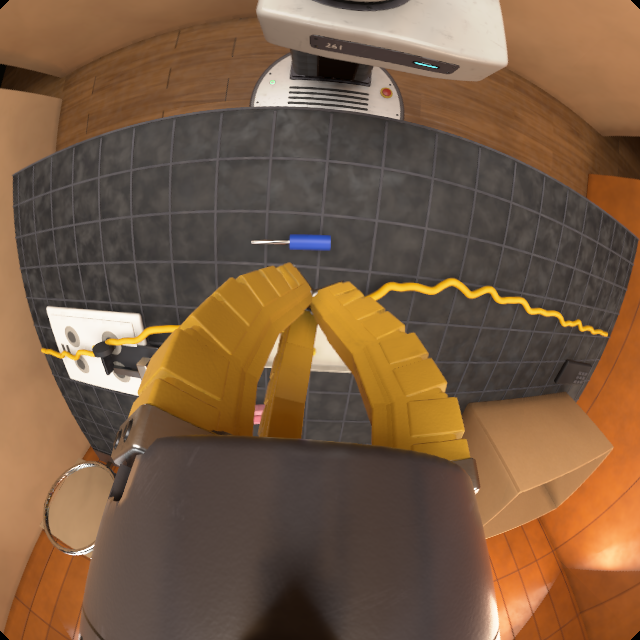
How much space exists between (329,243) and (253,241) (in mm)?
137

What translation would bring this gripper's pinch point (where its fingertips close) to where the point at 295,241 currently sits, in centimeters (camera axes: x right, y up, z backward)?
(-3.7, 12.8, -32.0)

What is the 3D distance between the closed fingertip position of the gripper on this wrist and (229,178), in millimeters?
415

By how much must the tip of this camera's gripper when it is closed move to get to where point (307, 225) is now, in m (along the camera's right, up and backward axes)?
(-0.017, 0.163, -0.334)

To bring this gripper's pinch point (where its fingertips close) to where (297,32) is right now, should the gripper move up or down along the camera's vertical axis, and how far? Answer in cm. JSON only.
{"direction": "up", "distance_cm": 31.5}

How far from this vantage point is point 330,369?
22.77 inches

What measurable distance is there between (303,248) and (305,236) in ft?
0.072

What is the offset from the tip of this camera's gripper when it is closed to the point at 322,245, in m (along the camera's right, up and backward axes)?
(0.010, 0.122, -0.324)

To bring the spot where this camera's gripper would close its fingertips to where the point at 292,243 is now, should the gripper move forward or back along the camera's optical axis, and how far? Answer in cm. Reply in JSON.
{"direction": "forward", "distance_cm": 32.1}

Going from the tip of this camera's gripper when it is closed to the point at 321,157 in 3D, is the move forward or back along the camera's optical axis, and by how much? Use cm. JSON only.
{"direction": "forward", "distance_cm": 28.1}

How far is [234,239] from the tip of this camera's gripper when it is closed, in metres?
0.401

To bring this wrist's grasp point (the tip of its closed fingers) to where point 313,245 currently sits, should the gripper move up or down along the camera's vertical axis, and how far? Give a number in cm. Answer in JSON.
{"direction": "up", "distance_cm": 12.2}

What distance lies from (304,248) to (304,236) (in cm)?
2.2

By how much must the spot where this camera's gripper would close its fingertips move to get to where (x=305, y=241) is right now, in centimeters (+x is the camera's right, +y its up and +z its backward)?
(-1.9, 12.8, -32.1)

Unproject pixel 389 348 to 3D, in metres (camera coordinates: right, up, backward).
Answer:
(0.023, -0.010, -0.088)

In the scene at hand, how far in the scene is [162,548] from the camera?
0.019 meters

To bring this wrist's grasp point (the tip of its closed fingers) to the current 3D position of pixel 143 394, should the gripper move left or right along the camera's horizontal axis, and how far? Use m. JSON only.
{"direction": "left", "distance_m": 0.029}

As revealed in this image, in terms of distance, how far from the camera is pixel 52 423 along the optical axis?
1049mm

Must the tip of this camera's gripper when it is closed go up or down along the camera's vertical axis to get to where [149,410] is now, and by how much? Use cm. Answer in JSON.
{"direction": "down", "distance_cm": 2.4}

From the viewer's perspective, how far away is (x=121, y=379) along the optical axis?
0.589m
